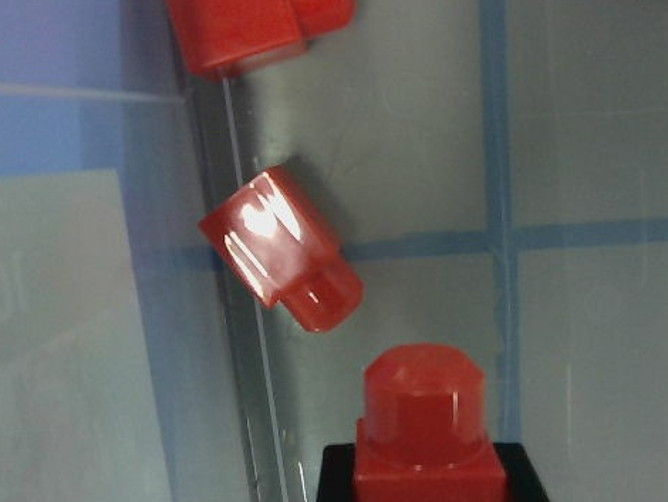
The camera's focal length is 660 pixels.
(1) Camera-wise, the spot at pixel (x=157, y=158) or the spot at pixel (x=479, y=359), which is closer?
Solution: The spot at pixel (x=157, y=158).
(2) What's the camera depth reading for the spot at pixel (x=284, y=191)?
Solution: Approx. 217 millimetres.
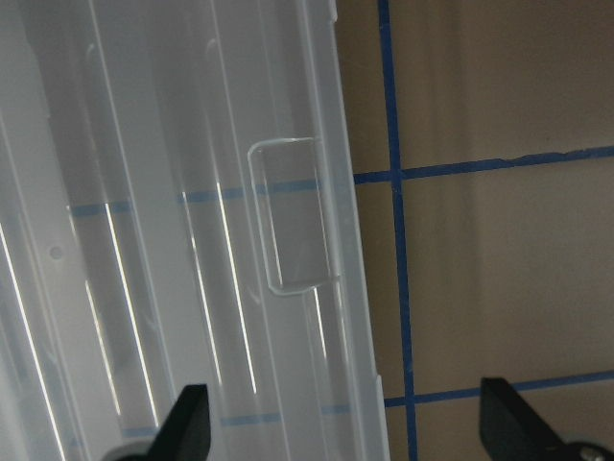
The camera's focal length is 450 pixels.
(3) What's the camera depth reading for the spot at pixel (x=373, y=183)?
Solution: Approx. 432 millimetres.
